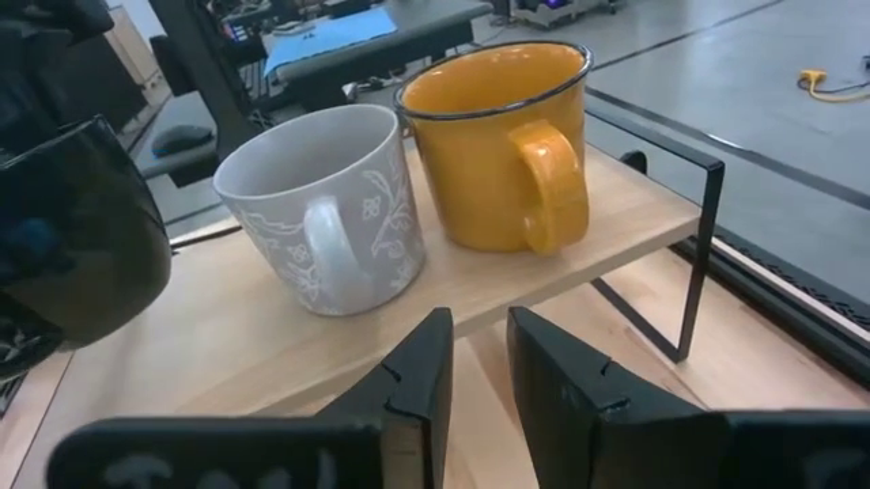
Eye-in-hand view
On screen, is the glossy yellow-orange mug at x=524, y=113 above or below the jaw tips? The glossy yellow-orange mug at x=524, y=113 appears above the jaw tips in the picture.
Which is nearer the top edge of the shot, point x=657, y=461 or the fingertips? The fingertips are nearer the top of the shot than point x=657, y=461.
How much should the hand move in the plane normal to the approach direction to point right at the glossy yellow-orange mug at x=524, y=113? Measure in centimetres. It's 3.1 centimetres right and 4.2 centimetres up in the gripper's frame.
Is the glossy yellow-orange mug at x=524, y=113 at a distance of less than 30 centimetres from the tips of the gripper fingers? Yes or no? yes
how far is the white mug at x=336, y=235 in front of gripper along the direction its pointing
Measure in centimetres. Roughly 7.0 centimetres.
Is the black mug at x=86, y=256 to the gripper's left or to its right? Left, I think.
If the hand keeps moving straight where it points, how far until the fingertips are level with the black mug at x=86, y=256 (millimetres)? Something like 79 millimetres.
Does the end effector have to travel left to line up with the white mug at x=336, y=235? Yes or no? yes
